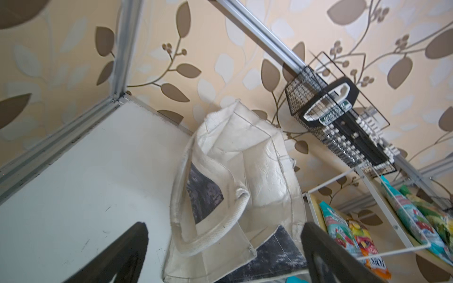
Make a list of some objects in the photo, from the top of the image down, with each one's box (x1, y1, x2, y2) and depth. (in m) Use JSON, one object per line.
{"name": "black wire basket", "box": [285, 60, 396, 177], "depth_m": 0.391}
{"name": "white fabric bag", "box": [164, 101, 307, 283], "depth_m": 0.216}
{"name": "blue snack bag", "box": [319, 202, 363, 258], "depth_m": 0.477}
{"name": "red snack bag", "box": [348, 219, 391, 279], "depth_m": 0.538}

